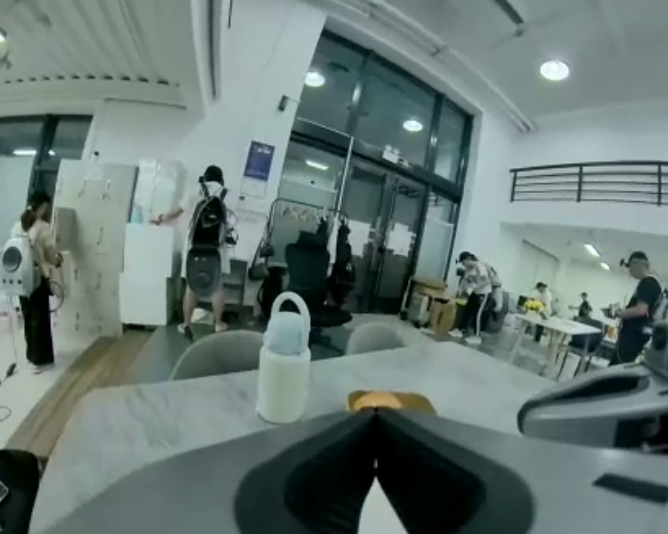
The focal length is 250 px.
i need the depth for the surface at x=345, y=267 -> 3077mm from the camera.
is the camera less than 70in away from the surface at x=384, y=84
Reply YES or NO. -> NO
